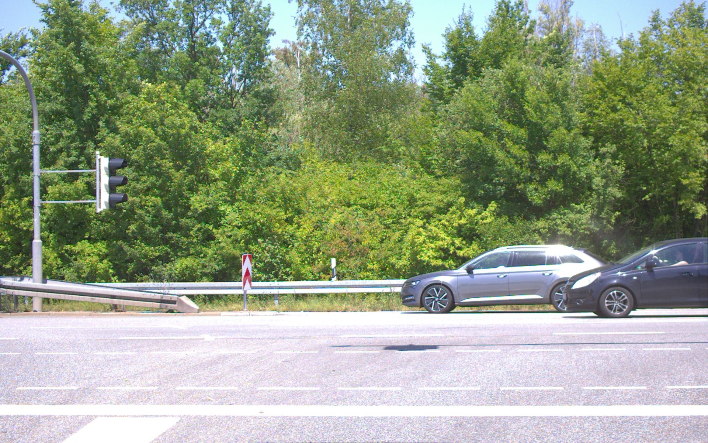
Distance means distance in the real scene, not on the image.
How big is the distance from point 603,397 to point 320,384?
8.29 feet

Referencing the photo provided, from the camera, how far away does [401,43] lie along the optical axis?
44760 mm

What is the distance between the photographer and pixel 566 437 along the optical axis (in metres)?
8.34

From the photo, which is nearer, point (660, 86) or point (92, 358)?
point (92, 358)

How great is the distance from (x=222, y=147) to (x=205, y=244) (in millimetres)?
2890

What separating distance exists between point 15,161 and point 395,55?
15.2 meters

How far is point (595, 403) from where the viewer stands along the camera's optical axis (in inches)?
386

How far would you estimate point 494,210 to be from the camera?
1306 inches

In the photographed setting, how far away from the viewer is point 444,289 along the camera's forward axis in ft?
92.8

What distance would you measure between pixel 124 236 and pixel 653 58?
1612cm

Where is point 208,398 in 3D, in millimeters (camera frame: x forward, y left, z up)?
(10162, 1149, -1450)

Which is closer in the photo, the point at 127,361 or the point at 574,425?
the point at 574,425

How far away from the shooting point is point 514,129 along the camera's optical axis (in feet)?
109

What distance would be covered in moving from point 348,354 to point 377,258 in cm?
2002

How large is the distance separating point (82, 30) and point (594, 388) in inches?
1156

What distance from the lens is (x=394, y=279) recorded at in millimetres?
31617

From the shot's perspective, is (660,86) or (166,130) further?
(166,130)

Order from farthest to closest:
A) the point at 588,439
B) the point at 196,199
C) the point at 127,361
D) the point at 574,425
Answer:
the point at 196,199
the point at 127,361
the point at 574,425
the point at 588,439

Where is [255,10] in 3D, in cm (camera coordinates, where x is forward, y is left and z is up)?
(4009, 306, 651)

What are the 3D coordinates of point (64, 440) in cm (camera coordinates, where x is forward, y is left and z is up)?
(827, 188, -145)

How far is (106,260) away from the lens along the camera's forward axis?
35.5 m

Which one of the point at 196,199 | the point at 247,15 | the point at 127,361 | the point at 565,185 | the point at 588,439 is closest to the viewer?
the point at 588,439

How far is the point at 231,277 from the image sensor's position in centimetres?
3868
